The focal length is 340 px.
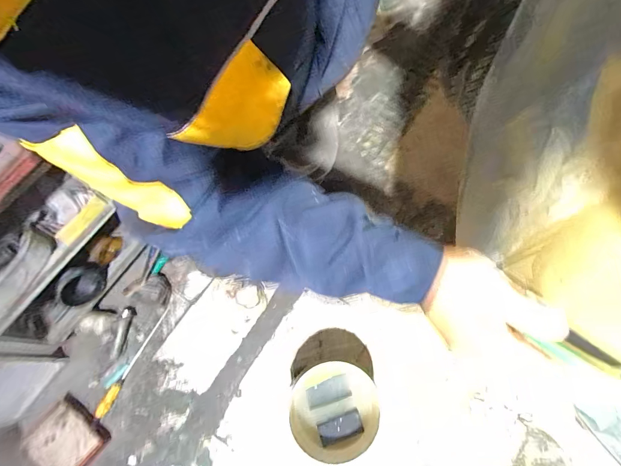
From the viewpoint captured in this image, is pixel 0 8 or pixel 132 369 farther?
pixel 132 369

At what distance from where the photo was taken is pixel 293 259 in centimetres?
31.5

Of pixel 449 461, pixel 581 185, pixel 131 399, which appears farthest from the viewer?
pixel 131 399

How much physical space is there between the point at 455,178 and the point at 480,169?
49.21 inches

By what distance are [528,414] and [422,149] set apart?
116.4cm

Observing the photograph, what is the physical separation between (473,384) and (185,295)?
1131 millimetres

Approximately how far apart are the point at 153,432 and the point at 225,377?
0.953 ft

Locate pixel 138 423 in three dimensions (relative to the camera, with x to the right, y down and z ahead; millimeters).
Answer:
(-584, 654, 1183)

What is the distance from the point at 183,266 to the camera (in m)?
1.346

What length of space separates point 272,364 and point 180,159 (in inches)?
43.35

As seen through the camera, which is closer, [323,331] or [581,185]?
[581,185]

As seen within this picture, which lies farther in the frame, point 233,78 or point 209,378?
point 209,378

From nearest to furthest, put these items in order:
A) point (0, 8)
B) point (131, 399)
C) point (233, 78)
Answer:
1. point (0, 8)
2. point (233, 78)
3. point (131, 399)

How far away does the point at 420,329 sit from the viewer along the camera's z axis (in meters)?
1.181

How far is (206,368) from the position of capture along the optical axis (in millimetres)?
1251

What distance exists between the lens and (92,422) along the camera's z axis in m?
1.222

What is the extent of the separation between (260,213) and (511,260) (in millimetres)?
252

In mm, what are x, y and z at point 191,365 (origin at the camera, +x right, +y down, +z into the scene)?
(-431, 484, 1257)

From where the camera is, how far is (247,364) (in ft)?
4.076

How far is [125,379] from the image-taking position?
4.083ft

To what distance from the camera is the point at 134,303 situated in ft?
4.242

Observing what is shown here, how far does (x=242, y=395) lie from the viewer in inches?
47.86

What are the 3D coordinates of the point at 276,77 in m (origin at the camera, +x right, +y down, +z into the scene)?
(-0.021, -0.101, 0.231)
